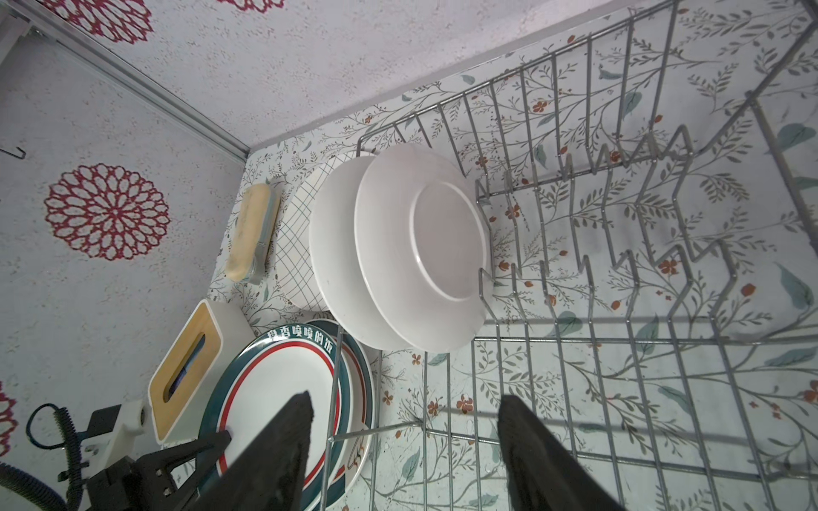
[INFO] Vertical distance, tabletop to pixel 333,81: 0.038 m
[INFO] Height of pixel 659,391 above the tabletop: 0.000 m
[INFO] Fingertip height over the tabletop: 0.219 m
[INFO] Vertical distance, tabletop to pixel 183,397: 0.058 m
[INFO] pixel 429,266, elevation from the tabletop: 0.119 m
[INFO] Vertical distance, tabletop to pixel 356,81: 0.020 m
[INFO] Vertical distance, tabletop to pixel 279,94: 0.063 m
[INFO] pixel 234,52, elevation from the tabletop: 0.156 m
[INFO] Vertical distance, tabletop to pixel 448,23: 0.038 m
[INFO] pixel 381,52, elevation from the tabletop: 0.044 m
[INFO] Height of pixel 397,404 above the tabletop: 0.000 m
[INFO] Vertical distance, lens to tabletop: 0.312 m
